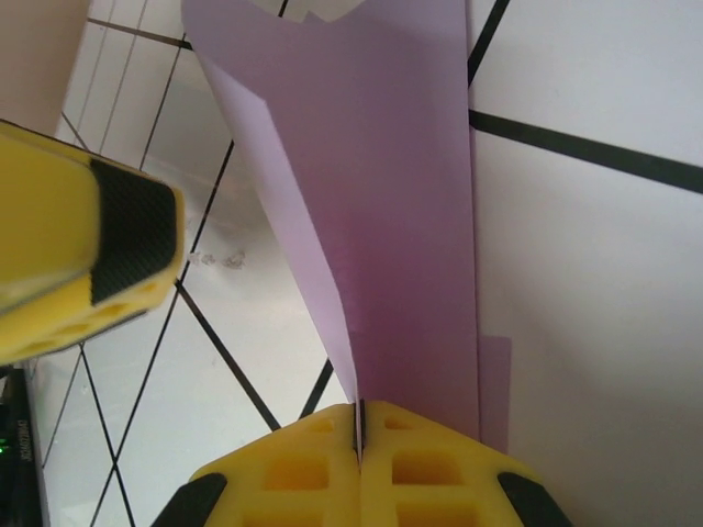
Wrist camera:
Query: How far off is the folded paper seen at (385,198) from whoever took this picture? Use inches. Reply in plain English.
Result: The folded paper seen at (385,198) lies at roughly 4.2 in from the camera.
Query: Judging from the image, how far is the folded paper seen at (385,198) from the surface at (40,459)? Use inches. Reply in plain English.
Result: From the folded paper seen at (385,198) to the surface at (40,459) it is 13.8 in.
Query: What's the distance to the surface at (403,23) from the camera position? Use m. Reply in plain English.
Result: From where the picture was taken, the surface at (403,23) is about 0.113 m away.
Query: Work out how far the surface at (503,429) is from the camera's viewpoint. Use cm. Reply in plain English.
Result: From where the picture was taken, the surface at (503,429) is about 8.3 cm away.
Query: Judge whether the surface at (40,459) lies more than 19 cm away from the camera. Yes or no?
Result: Yes
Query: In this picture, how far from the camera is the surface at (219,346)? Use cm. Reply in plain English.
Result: The estimated depth of the surface at (219,346) from the camera is 16.2 cm.
